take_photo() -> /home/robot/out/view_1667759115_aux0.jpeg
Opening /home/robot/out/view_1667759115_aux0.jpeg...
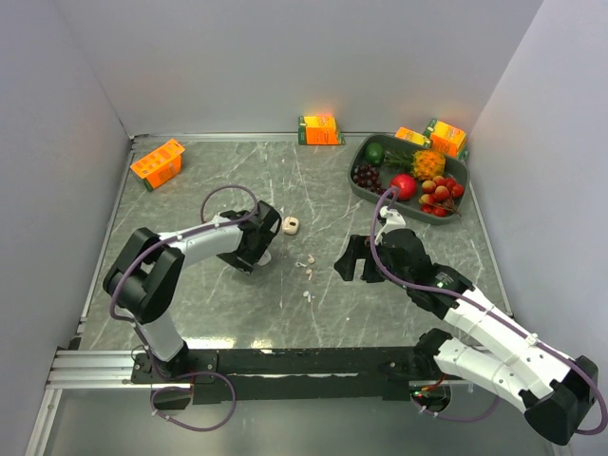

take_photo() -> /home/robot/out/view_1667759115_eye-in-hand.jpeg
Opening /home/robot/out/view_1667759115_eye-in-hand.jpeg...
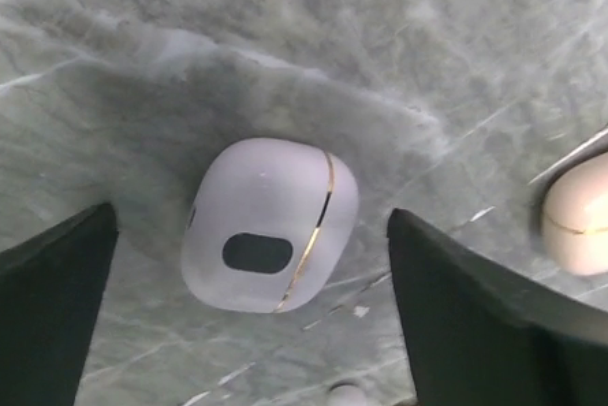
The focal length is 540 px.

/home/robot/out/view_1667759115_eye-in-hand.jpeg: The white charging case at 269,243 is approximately 4.4 cm in width.
